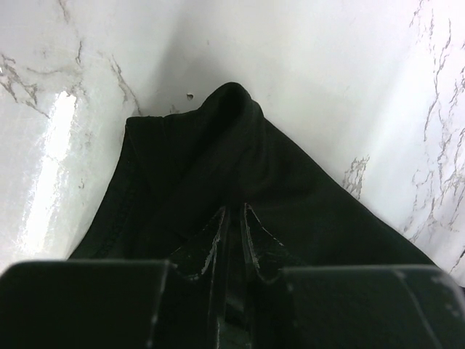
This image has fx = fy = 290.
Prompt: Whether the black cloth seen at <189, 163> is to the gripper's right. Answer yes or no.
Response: no

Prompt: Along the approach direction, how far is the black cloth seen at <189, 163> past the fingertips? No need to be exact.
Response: About 1 cm, forward only.

